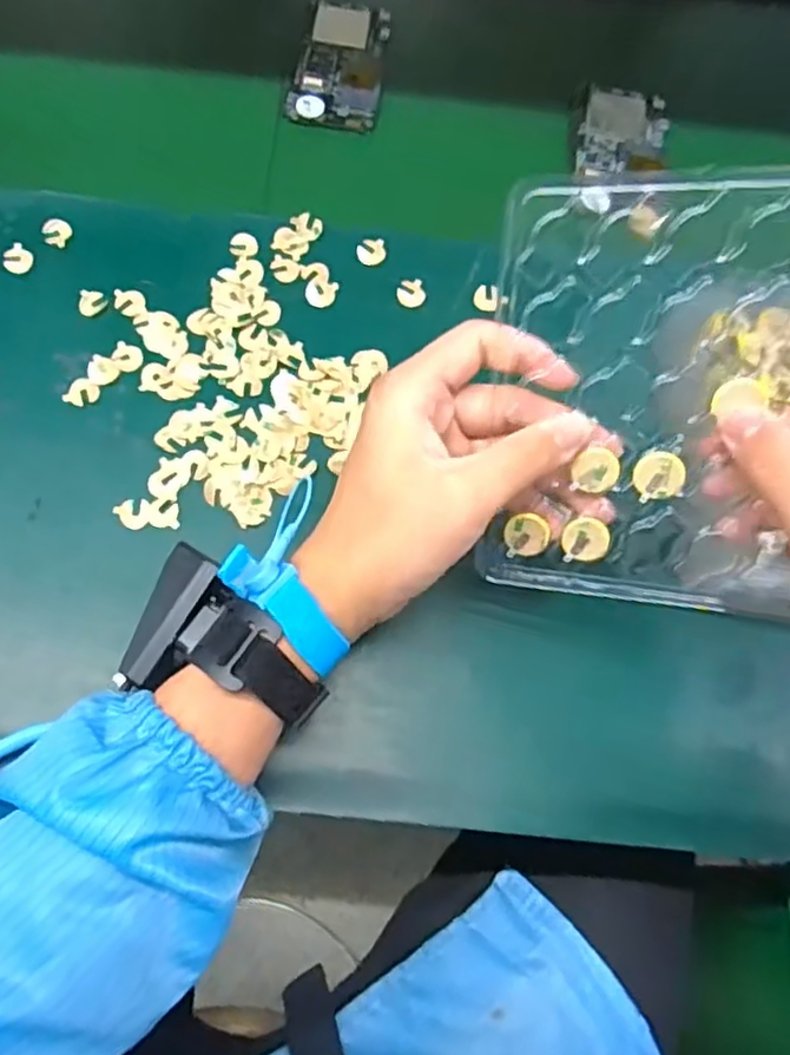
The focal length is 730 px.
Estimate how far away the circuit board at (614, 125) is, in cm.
51.9
